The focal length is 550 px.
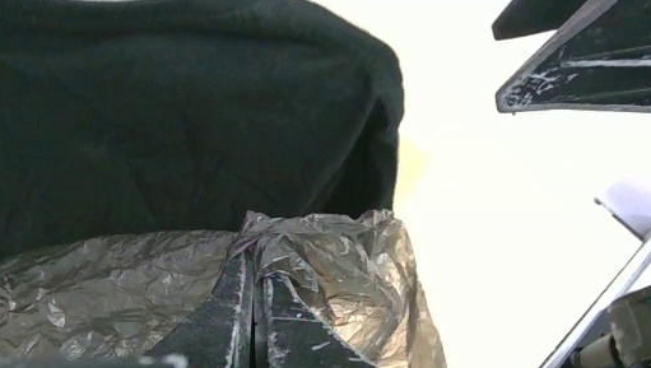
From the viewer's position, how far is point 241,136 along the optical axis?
0.289 m

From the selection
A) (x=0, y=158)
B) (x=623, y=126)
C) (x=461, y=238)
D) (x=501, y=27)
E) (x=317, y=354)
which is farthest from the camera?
(x=623, y=126)

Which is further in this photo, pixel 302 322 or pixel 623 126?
pixel 623 126

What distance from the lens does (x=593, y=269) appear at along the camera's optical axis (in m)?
0.748

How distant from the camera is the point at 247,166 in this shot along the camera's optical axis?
0.310 meters

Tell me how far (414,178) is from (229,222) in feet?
1.426

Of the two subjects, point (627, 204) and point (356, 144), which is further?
point (627, 204)

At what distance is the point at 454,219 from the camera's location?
727mm

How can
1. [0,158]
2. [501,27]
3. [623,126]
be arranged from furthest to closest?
[623,126], [501,27], [0,158]

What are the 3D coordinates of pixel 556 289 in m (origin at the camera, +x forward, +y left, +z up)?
(0.708, -0.278, -0.129)

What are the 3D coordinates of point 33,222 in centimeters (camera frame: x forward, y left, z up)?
(33.5, 18.9, -2.5)

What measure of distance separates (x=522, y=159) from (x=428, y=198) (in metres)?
0.188

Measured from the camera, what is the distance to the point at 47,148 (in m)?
0.279

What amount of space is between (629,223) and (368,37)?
0.726 metres

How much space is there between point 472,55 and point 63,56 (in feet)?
2.661

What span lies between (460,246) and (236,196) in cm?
43.8

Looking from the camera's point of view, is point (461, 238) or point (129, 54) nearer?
point (129, 54)

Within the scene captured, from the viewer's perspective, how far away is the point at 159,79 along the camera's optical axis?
0.250 meters

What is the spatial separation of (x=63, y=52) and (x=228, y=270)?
158 mm

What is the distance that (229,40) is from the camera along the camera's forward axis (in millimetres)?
239

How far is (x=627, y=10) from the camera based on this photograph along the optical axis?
0.246m

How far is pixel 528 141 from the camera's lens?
2.841ft

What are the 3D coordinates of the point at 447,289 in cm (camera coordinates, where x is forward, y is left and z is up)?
(65.9, -13.9, -12.3)
